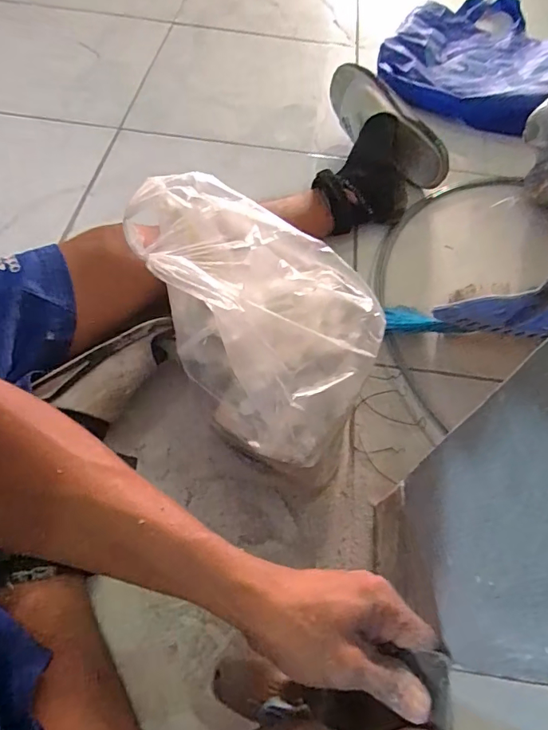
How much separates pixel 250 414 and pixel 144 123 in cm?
65.3

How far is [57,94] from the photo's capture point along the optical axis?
2.592 ft

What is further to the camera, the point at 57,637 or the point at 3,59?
the point at 3,59

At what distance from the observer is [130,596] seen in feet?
1.397

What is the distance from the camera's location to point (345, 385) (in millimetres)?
413

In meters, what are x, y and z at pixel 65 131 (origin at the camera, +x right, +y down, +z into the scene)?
(-0.357, -0.402, 0.776)

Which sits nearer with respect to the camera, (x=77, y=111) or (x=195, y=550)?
(x=195, y=550)

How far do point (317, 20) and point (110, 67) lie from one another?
0.531 meters

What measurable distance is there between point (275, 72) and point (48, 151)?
1.557 ft

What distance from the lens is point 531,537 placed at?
0.211m

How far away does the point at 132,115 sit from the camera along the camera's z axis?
0.817m

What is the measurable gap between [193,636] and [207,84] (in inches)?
35.38

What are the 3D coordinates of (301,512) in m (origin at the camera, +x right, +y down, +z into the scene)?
(0.027, 0.146, 0.477)

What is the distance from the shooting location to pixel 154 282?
481 millimetres

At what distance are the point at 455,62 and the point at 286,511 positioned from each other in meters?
1.007

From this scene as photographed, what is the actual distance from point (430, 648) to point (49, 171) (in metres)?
0.781

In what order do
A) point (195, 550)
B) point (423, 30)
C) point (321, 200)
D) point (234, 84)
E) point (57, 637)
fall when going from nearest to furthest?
point (195, 550) → point (57, 637) → point (321, 200) → point (234, 84) → point (423, 30)

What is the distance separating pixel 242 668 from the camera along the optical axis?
0.359m

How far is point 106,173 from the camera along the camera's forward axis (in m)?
0.765

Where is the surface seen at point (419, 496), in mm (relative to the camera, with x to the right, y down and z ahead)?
(111, 100, 366)

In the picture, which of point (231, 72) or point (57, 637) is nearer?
point (57, 637)

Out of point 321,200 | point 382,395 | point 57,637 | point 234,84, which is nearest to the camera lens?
point 57,637

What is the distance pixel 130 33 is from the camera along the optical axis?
99.6cm
